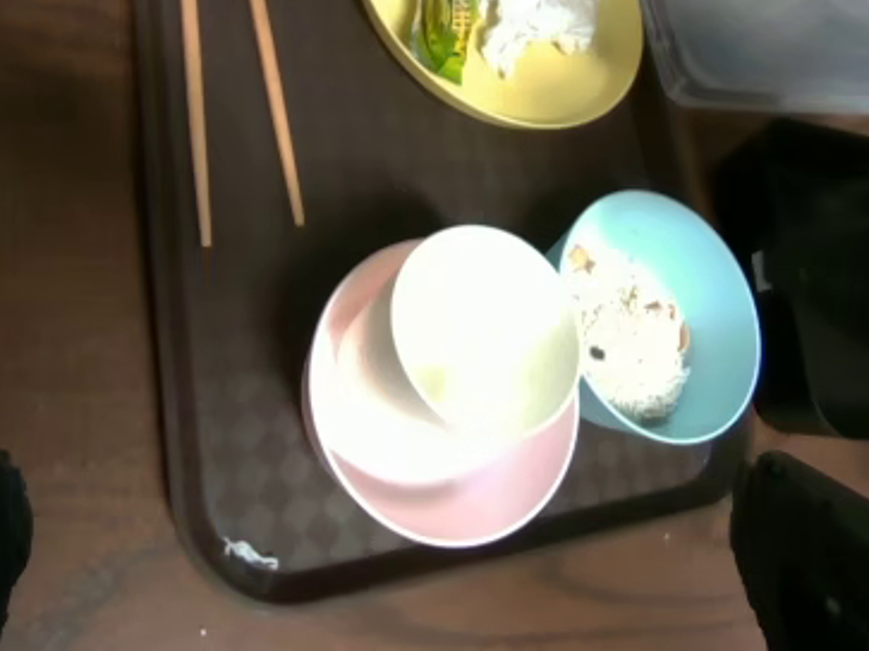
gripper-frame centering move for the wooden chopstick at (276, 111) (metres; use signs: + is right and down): [-0.046, +0.041]
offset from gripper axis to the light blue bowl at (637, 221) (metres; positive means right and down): [+0.135, +0.103]
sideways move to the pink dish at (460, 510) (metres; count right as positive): +0.034
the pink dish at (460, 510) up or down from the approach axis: down
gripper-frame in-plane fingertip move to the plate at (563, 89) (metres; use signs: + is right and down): [+0.106, +0.053]
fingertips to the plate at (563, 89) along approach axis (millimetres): 355
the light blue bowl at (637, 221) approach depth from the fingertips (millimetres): 289
